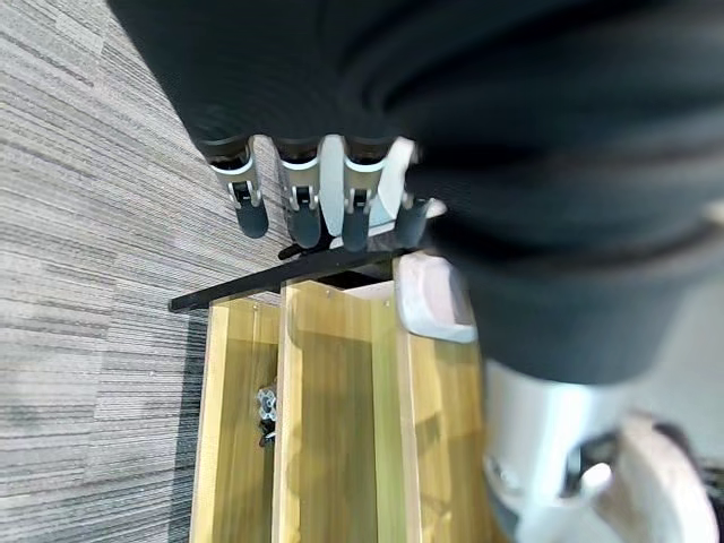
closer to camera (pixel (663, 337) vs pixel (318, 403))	pixel (663, 337)
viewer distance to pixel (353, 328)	24 in
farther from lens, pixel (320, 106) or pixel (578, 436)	pixel (578, 436)
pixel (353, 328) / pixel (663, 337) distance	21 in
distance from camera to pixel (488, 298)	3 in
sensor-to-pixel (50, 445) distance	19 in
